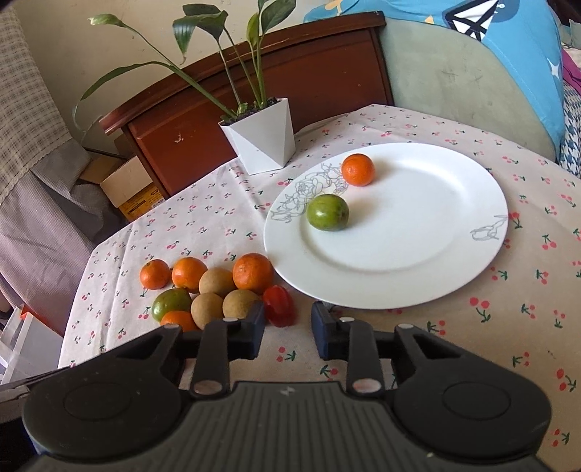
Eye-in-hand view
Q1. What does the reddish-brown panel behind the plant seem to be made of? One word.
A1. Wood

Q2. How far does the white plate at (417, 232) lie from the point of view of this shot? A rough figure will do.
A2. 18 cm

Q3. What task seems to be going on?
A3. Moving small round produce onto a plate

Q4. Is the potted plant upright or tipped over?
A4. The potted plant is standing upright.

